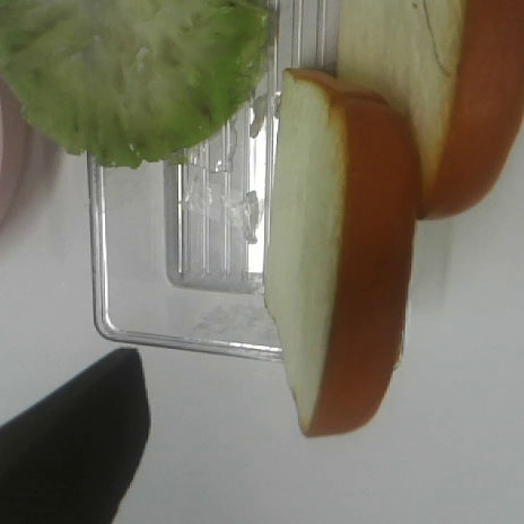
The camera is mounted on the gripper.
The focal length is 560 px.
the bread slice at (x=346, y=197) horizontal offset from tool tip = right by 0.1 cm
TCP approach offset of the bread slice at (x=346, y=197) = 3.2 cm
up/down move to align with the bread slice at (x=346, y=197) (tool frame) = up by 3.1 cm
